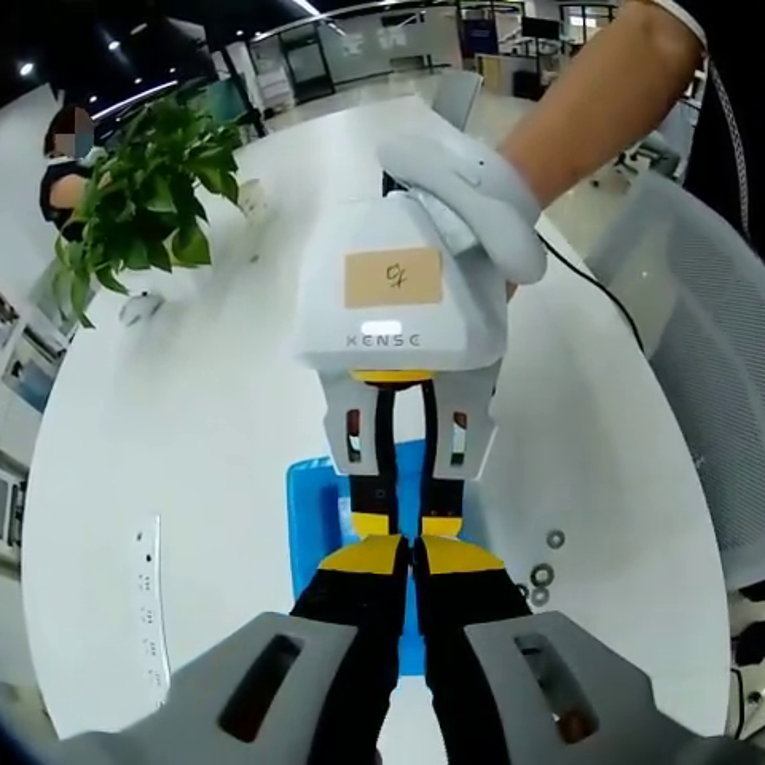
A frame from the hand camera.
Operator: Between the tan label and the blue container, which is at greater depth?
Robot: blue container
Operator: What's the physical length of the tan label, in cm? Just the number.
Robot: 2.5
